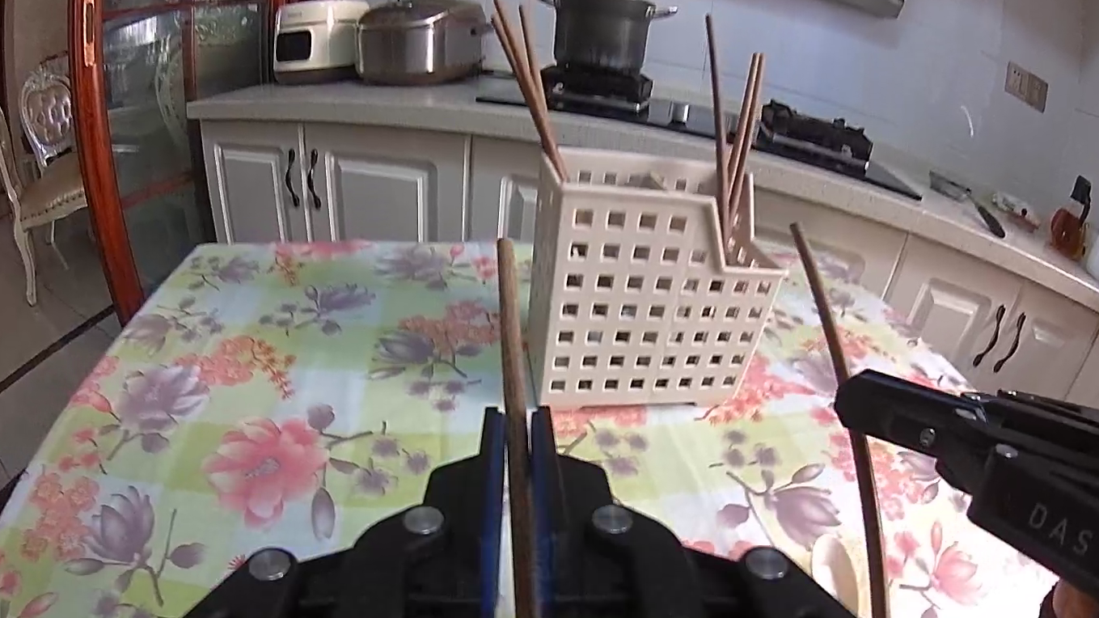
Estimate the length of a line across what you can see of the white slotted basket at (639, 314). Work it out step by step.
Physical span: about 16.1 cm
Opposite edges: (648, 403), (668, 158)
Apparent span = sqrt((668 - 648)^2 + (403 - 158)^2) = 246 px
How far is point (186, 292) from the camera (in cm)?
40.2
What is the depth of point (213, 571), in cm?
18.5
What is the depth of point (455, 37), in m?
1.026
